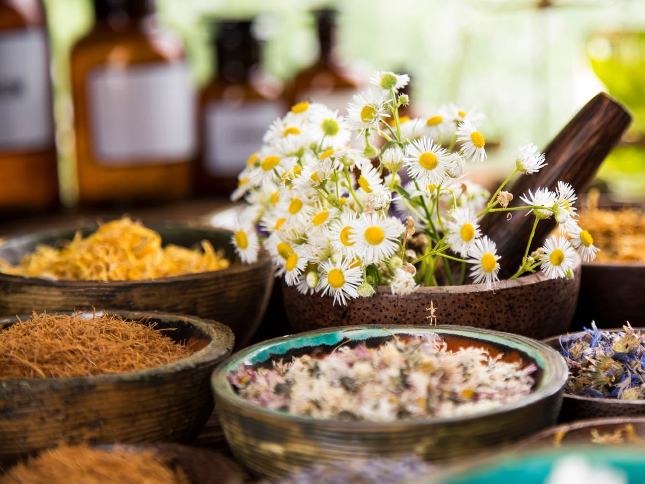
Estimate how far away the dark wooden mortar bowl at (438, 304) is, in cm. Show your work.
Endpoints: (287, 317), (576, 304)
Actual size ≈ 11.3 cm
Size in pixels = √((576 − 287)² + (317 − 304)²) = 289 px
Focal length ≈ 2120 px
Distance from the camera = focal length × actual size ÷ size in pixels = 2120 × 11.3 ÷ 289 = 82.9 cm
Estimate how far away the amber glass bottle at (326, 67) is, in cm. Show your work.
Endpoints: (327, 5), (291, 106)
Actual size ≈ 6.7 cm
Size in pixels = √((327 − 291)² + (106 − 5)²) = 107 px
Distance from the camera = focal length × actual size ÷ size in pixels = 2120 × 6.7 ÷ 107 = 132.7 cm
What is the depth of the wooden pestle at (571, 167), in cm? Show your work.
Endpoints: (630, 113), (500, 274)
Actual size ≈ 8.7 cm
Size in pixels = √((630 − 500)² + (274 − 113)²) = 207 px
Distance from the camera = focal length × actual size ÷ size in pixels = 2120 × 8.7 ÷ 207 = 89.1 cm
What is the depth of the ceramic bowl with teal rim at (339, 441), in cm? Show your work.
Endpoints: (216, 410), (568, 377)
Actual size ≈ 12.3 cm
Size in pixels = √((568 − 216)² + (410 − 377)²) = 354 px
Distance from the camera = focal length × actual size ÷ size in pixels = 2120 × 12.3 ÷ 354 = 73.7 cm
